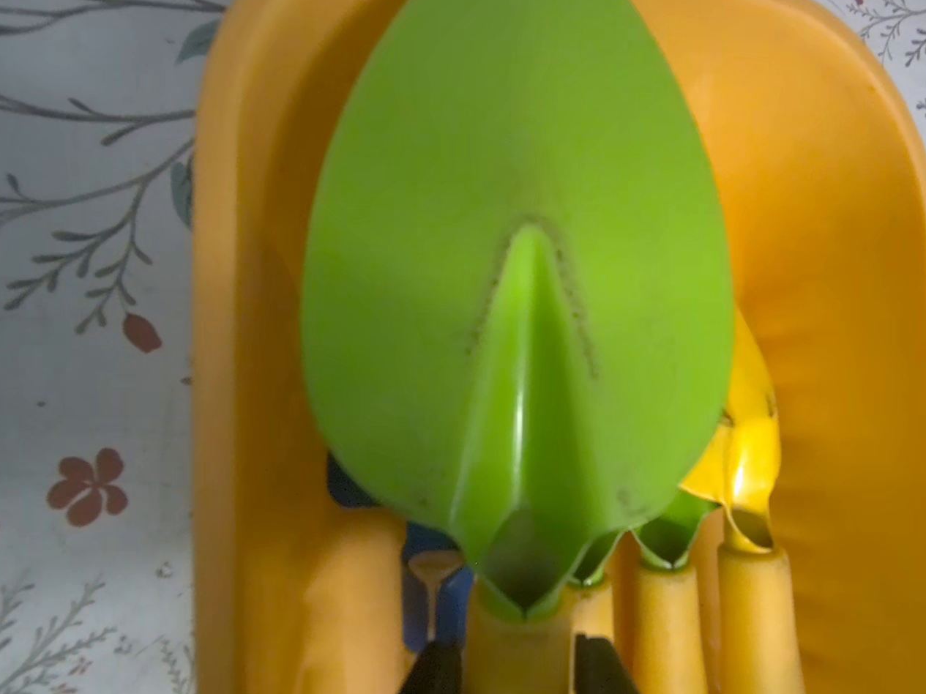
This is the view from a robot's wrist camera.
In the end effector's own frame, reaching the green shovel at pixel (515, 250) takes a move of 0 cm to the right, 7 cm up and 1 cm forward.
